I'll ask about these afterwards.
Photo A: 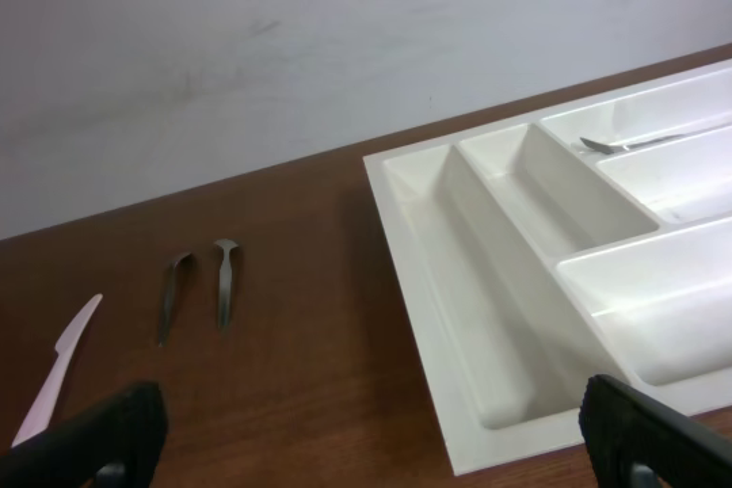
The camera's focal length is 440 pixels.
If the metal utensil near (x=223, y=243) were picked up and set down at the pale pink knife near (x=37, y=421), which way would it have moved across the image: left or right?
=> left
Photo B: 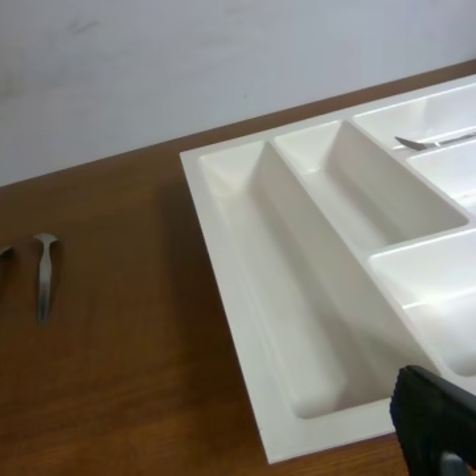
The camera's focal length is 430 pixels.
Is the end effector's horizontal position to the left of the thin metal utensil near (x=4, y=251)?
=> no
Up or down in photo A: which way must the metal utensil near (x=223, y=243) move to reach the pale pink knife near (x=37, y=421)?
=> down
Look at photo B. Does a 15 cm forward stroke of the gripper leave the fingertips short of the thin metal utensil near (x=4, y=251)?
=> yes
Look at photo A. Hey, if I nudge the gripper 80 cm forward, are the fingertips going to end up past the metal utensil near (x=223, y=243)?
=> yes
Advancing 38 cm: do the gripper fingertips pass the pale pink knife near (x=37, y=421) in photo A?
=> yes
